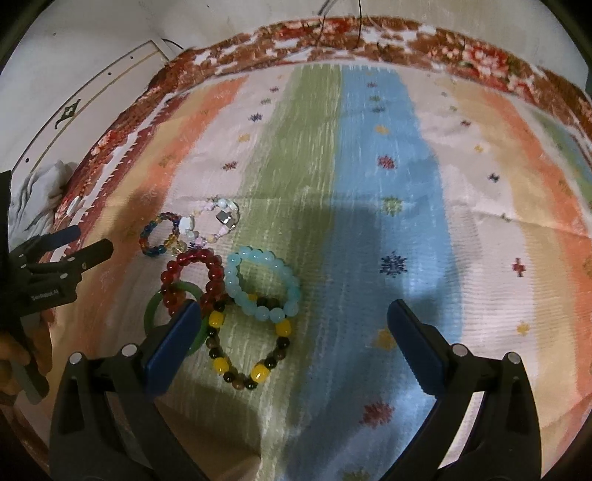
### Pixel (243,58) further away than pixel (218,356)? Write 1 for yes and 0 for no.
1

### What depth would a depth sensor at the camera report for pixel (351,104) in centimetres?
Approx. 30.4 cm

### Pixel (116,166) is further than pixel (252,426) by how much in centimetres?
Approx. 25.2 cm

### Is pixel (147,211) nearer to the point the photo was taken from than pixel (364,267)? Write 1 for yes and 0 for no.
0

